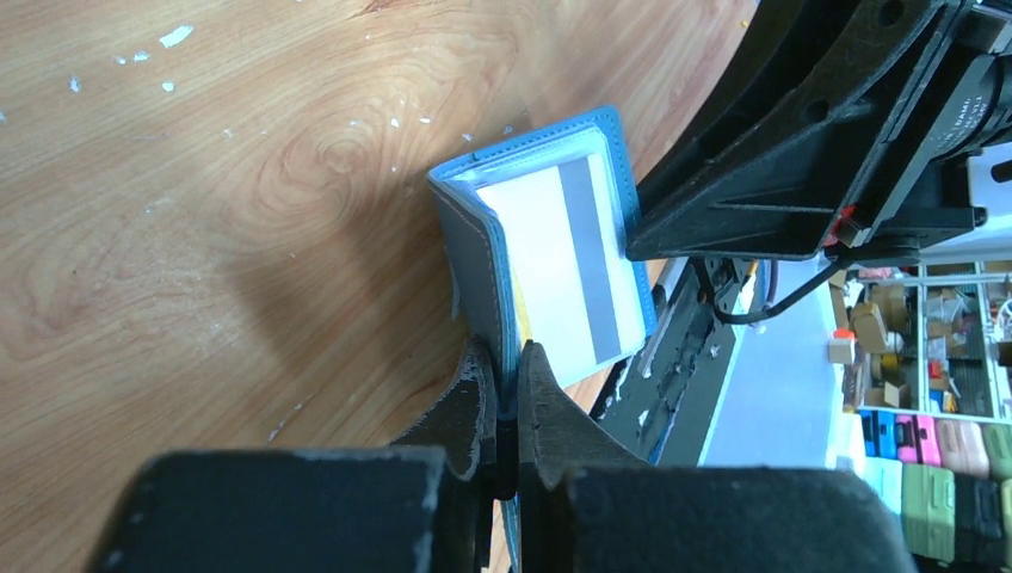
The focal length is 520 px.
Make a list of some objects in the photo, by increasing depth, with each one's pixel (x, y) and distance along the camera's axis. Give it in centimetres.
cardboard box: [840, 350], 76.9 cm
black suitcase: [980, 535], 313.4 cm
green suitcase: [929, 510], 325.6 cm
pink suitcase: [961, 444], 345.8 cm
pink suitcase: [917, 436], 360.9 cm
metal shelf: [985, 393], 361.7 cm
blue suitcase: [878, 426], 374.5 cm
cardboard box: [955, 343], 386.3 cm
cardboard box: [867, 320], 390.2 cm
cardboard box: [894, 395], 392.4 cm
cardboard box: [936, 328], 397.5 cm
cardboard box: [872, 396], 398.6 cm
cardboard box: [890, 299], 421.4 cm

